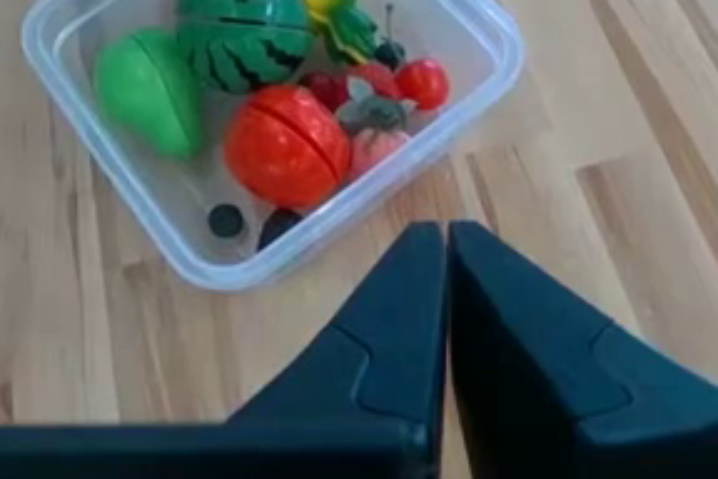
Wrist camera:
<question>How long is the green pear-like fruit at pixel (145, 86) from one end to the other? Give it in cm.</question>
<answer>I make the green pear-like fruit at pixel (145, 86) about 6.0 centimetres.</answer>
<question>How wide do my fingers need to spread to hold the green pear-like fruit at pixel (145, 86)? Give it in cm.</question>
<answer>It measures about 4.1 centimetres.</answer>
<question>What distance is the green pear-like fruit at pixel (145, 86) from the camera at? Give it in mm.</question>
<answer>I'd estimate 370 millimetres.</answer>
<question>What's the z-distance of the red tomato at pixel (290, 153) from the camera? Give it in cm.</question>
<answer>The red tomato at pixel (290, 153) sits about 34.6 centimetres away.</answer>
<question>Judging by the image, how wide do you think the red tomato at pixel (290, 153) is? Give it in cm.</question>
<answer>About 5.3 centimetres.</answer>
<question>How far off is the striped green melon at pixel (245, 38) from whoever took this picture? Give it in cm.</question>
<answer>It's about 36.2 centimetres away.</answer>
